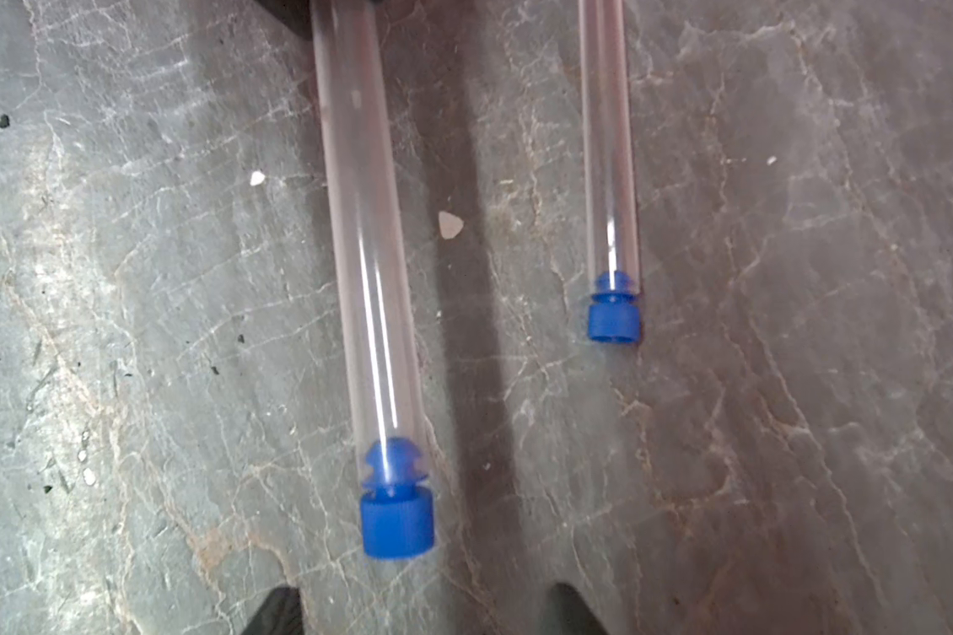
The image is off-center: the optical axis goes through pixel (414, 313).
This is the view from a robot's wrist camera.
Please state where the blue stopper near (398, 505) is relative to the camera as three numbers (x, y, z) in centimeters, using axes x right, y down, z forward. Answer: [-0.3, 3.7, 11.3]
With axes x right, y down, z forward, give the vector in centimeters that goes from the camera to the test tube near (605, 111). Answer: [6.6, -6.2, 19.7]
